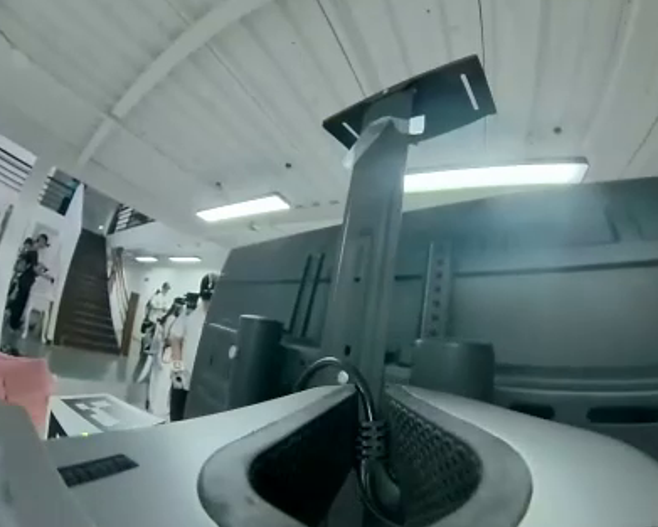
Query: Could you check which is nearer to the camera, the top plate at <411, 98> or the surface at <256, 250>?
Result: top plate at <411, 98>
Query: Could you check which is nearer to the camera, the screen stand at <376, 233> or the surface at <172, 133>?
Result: screen stand at <376, 233>
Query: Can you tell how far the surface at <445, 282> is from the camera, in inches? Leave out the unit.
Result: 10.0
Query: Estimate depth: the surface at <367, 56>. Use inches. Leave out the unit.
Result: 46.5
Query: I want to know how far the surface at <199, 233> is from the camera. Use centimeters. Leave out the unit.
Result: 446.0
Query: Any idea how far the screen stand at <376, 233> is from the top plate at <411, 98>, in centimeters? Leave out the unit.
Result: 19.5
